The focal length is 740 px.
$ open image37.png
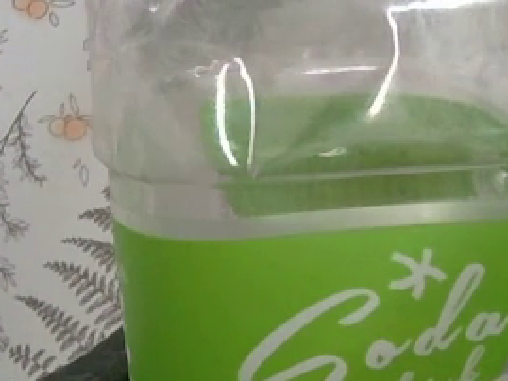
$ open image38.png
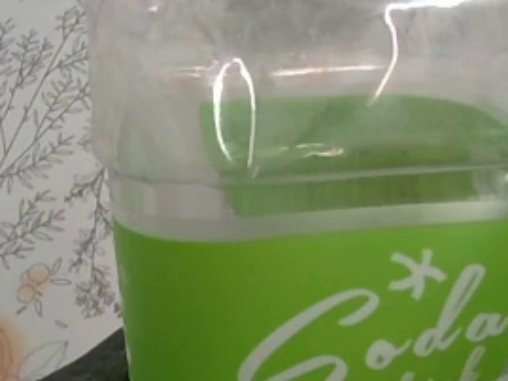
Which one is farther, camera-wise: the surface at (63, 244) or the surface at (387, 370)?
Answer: the surface at (63, 244)
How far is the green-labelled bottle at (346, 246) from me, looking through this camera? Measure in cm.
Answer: ~7.0 cm
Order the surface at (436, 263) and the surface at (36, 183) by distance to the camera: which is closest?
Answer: the surface at (436, 263)
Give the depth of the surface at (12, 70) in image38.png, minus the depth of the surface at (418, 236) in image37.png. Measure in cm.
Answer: 30.2 cm
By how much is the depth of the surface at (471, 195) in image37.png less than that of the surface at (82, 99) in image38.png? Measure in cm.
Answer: 29.4 cm
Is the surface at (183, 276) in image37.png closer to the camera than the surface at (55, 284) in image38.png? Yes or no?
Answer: yes
